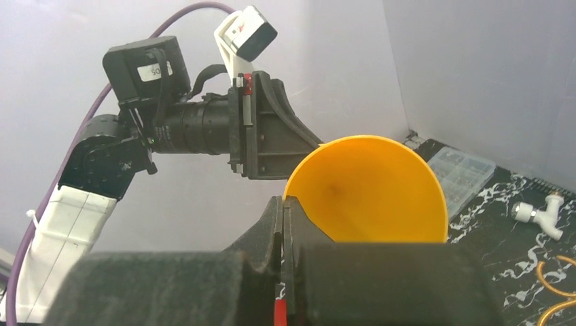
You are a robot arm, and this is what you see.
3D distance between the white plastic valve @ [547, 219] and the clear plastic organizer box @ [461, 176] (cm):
18.2
